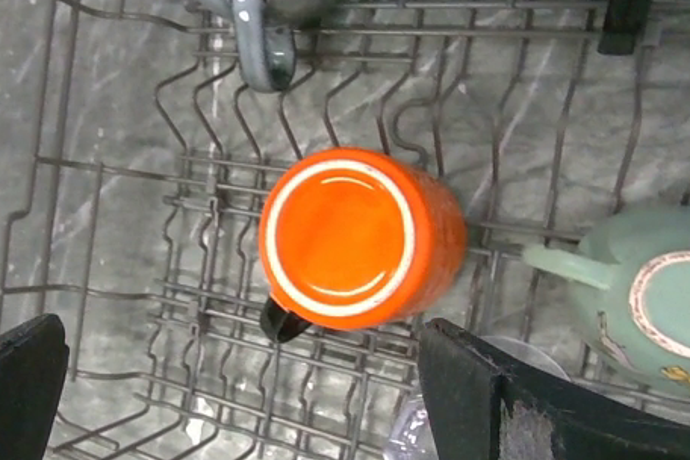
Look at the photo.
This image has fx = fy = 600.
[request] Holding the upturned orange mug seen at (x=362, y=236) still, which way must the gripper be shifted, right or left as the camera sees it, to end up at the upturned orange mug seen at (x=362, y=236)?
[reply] right
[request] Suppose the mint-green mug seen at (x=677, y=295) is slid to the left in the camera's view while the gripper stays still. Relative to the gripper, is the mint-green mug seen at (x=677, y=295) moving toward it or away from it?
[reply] toward it
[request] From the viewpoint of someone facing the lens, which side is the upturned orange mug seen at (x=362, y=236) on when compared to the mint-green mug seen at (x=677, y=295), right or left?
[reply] right
